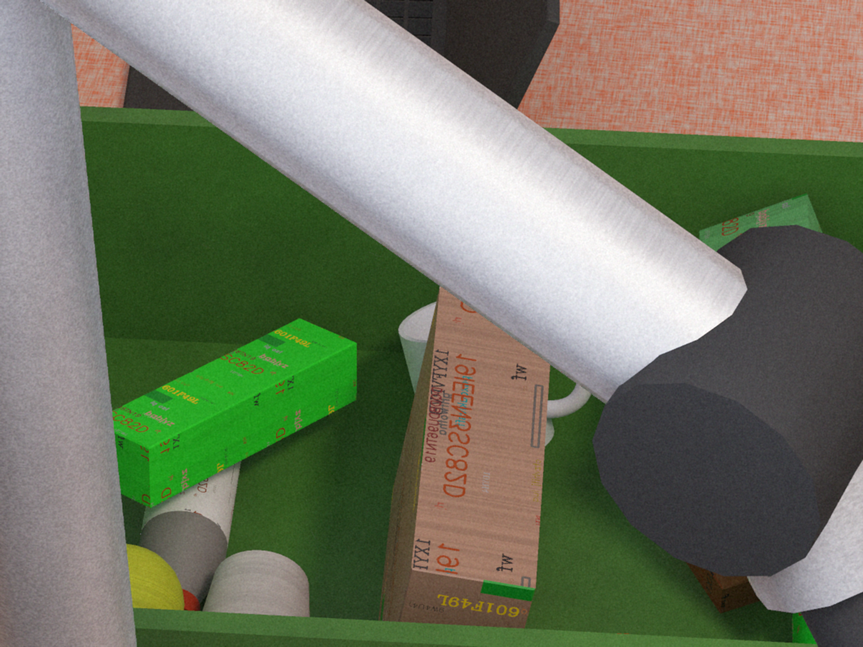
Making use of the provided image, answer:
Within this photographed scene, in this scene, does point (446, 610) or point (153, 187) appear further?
point (153, 187)

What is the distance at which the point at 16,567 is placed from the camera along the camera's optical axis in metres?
1.441

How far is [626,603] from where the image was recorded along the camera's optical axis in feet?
6.298

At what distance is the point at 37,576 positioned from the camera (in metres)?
1.443

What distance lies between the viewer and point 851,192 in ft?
6.443

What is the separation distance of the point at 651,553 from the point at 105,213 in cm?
37.4

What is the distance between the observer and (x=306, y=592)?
73.29 inches

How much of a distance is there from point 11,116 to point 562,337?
22.8 centimetres

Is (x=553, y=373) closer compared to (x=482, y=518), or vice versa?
(x=482, y=518)

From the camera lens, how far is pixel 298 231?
201.3cm

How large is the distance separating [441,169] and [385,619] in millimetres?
668

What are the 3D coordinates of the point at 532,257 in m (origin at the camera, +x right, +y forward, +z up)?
(0.035, 1.209, 0.023)

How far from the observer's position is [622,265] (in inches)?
47.65

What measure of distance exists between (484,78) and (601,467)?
3.000 feet

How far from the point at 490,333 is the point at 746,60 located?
0.511m

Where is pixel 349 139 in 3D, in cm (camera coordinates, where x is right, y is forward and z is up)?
(-2.9, 120.8, 6.4)

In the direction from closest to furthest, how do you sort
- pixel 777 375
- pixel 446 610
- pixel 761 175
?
pixel 777 375, pixel 446 610, pixel 761 175

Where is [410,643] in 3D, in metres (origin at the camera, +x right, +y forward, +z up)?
(-0.010, 1.672, -0.154)

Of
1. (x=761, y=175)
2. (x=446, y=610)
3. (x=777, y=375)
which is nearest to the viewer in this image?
(x=777, y=375)

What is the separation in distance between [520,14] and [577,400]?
0.864 feet

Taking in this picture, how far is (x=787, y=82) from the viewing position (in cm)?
227.1

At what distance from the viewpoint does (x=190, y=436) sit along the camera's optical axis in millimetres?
1878

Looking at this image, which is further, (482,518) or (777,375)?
(482,518)
